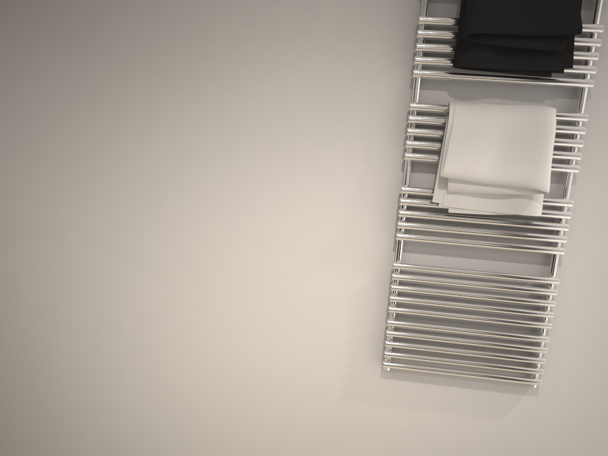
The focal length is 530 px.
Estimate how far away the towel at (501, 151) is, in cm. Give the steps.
Edges: (439, 158), (552, 158)
Actual span ≈ 30.7 cm
Span in the image = 552 − 439 = 113 px
Depth = focal length × actual span ÷ span in the image = 530 × 30.7 ÷ 113 = 144.0 cm
